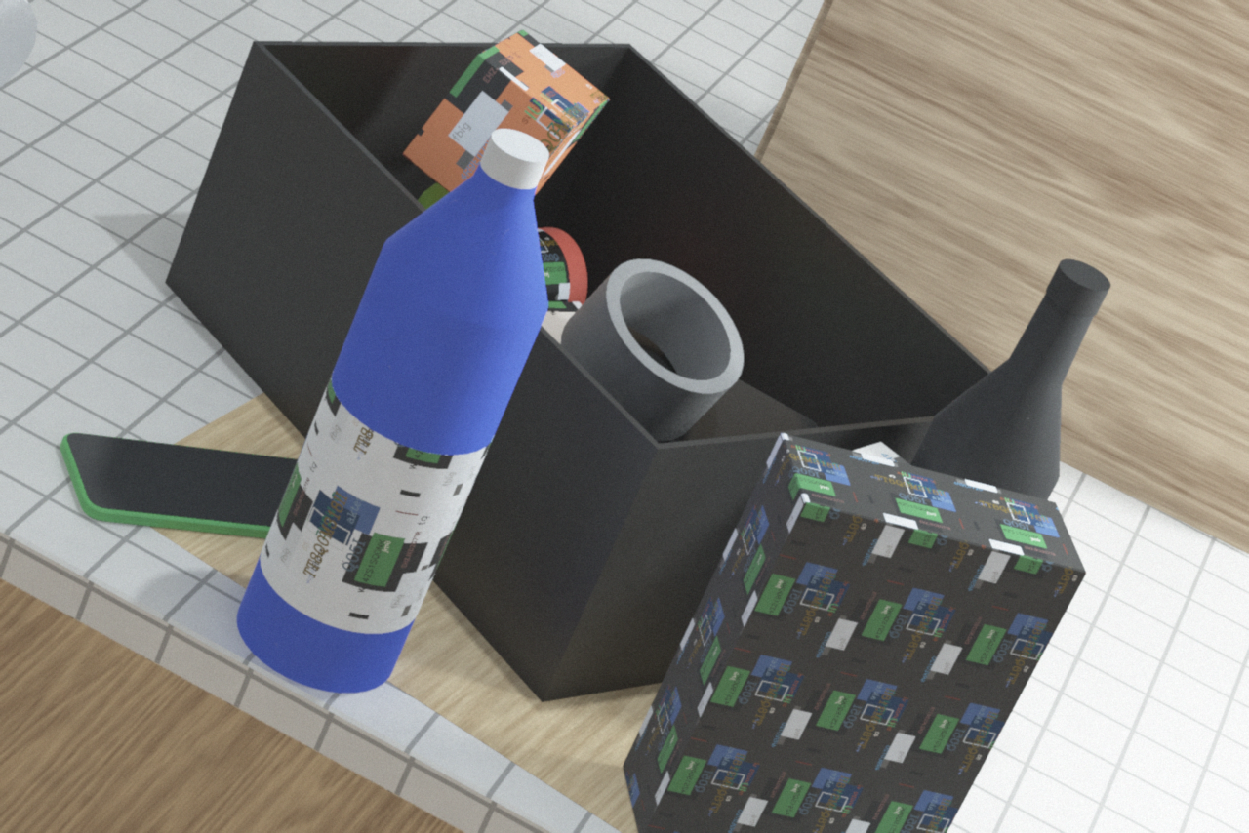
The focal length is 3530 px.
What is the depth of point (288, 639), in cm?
182.3
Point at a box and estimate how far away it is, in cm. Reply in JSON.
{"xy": [505, 99], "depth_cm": 201.0}
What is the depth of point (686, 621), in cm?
193.9
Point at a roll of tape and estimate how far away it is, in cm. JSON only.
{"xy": [672, 330], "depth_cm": 205.4}
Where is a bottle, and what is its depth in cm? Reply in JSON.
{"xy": [402, 429], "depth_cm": 175.6}
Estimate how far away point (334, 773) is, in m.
3.03
